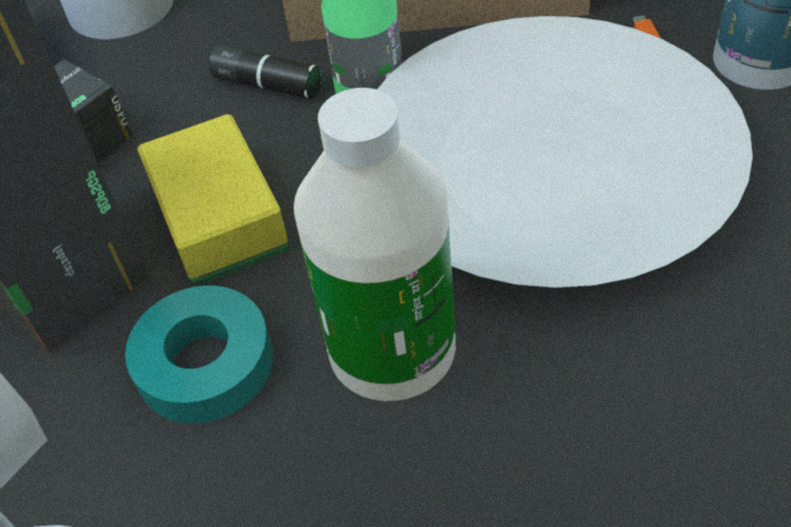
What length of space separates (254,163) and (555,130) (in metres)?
0.18

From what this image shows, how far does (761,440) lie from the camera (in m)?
0.43

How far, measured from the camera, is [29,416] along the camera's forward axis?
0.772 ft

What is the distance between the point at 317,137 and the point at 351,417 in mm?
197

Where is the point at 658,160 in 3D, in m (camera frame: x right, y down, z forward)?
(0.148, -0.058, 0.535)

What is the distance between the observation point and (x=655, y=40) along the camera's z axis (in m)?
0.57

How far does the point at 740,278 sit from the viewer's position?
0.48 meters

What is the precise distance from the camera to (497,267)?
47.7 cm

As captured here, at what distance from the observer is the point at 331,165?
1.202 ft

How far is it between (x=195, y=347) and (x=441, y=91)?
21.7 cm

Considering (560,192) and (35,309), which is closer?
(35,309)

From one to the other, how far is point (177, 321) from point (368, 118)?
17.4 centimetres

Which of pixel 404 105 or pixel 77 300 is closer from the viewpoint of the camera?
pixel 77 300

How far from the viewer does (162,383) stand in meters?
0.45

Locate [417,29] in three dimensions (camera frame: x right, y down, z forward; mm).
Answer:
(15, -157, 635)

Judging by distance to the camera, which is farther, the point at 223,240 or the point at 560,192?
the point at 560,192

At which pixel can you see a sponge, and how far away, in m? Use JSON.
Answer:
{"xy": [214, 199], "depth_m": 0.501}

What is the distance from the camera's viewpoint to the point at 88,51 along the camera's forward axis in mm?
650
